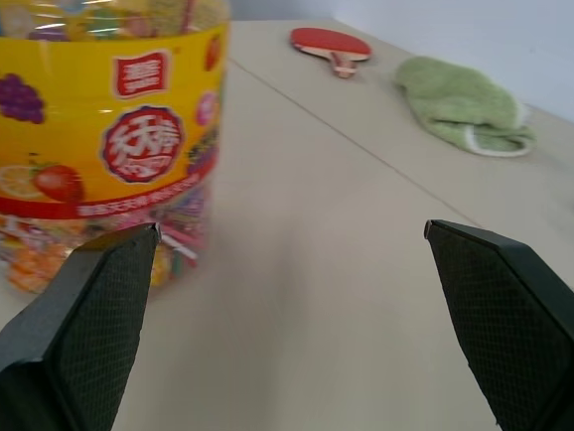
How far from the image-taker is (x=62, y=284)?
66 mm

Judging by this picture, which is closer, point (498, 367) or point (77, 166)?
point (498, 367)

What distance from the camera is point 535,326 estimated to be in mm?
64

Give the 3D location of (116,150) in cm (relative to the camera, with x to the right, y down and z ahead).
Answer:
(-5.6, -2.2, 12.8)

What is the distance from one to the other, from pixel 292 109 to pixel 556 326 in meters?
0.386

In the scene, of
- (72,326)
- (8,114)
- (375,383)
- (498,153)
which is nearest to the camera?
(72,326)

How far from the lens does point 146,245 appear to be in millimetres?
93

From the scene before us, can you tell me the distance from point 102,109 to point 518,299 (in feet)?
0.386

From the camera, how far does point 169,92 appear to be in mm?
128

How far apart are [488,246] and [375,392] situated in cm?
12.5

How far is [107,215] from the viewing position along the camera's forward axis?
143 millimetres

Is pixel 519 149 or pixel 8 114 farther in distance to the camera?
pixel 519 149

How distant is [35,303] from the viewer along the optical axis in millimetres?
62

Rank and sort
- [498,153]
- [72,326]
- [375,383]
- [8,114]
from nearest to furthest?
[72,326] < [8,114] < [375,383] < [498,153]

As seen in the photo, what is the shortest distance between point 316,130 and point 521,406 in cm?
34.3

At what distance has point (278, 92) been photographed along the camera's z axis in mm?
451

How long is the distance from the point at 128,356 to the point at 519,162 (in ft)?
1.475

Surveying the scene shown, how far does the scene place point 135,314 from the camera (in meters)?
0.084

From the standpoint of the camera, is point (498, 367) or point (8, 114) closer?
point (498, 367)

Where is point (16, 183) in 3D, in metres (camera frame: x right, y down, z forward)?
(-0.089, -0.011, 0.125)

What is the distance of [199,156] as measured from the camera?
0.507 feet

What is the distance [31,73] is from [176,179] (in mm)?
60

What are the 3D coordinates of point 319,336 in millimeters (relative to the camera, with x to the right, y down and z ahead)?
(16, 60, 197)
